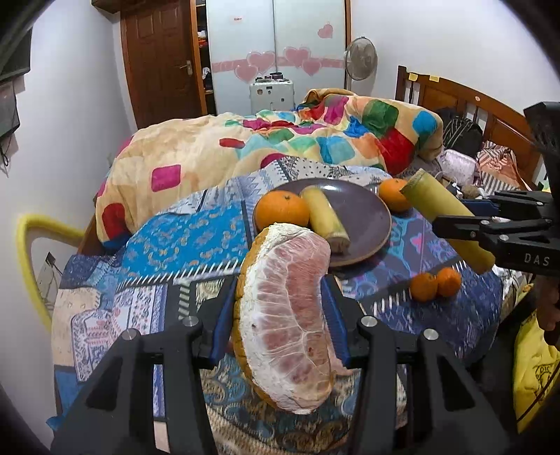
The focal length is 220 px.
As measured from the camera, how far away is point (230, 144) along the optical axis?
61.6 cm

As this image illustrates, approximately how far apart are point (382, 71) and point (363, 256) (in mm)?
1998

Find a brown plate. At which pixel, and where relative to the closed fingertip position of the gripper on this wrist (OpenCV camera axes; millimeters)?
(364, 216), offset (123, -48, 172)

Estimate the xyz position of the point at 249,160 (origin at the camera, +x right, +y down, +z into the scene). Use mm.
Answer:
(-77, -163, 513)

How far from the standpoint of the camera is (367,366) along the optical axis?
5.4 centimetres

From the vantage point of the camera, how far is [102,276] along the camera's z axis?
1.258 ft

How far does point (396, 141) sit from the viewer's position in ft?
2.006

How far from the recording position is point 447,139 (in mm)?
823

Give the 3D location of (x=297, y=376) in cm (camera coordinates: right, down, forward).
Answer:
(0.8, 7.1, 8.3)

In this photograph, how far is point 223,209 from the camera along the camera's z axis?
34.0cm

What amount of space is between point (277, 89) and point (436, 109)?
3.993 feet

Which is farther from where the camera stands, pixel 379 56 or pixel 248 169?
pixel 379 56

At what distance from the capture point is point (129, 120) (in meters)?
1.901

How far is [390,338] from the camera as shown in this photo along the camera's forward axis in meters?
0.062

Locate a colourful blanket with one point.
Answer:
(280,147)

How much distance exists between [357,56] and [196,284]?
6.312 feet

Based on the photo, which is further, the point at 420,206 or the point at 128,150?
the point at 128,150

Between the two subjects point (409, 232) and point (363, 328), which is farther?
point (409, 232)

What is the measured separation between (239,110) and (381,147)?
163.3 centimetres

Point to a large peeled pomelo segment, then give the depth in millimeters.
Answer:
(287, 315), 98 millimeters
